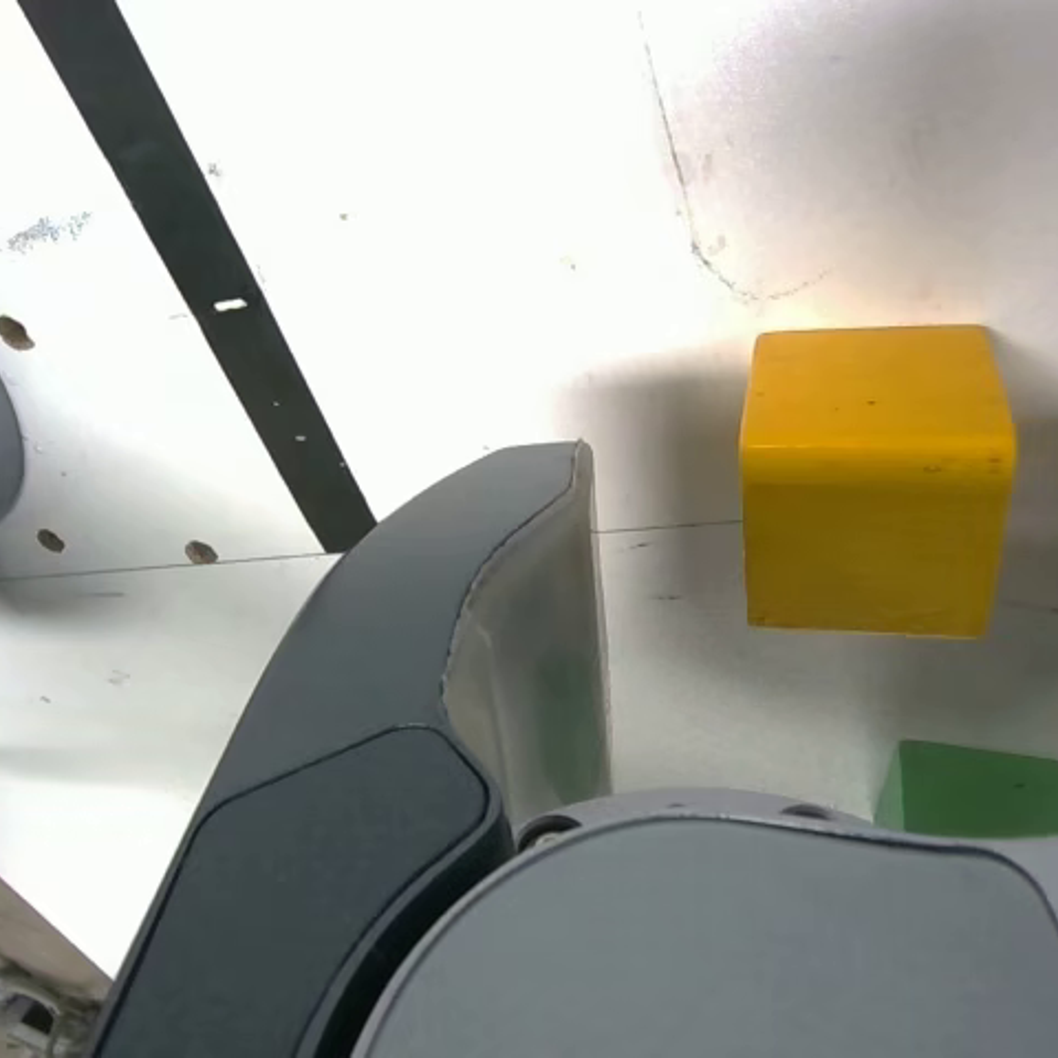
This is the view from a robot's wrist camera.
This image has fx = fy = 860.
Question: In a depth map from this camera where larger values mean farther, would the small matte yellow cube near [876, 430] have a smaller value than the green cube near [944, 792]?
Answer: yes

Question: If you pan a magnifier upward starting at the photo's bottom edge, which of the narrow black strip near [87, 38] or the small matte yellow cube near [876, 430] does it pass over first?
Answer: the small matte yellow cube

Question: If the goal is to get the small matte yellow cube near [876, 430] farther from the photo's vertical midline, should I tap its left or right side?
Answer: left

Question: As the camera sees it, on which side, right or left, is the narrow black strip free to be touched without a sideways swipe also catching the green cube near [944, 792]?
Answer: left

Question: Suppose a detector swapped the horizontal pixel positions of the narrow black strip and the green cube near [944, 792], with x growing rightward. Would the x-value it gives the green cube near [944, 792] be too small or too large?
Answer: too small

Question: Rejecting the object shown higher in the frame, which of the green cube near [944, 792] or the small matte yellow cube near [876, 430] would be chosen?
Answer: the green cube

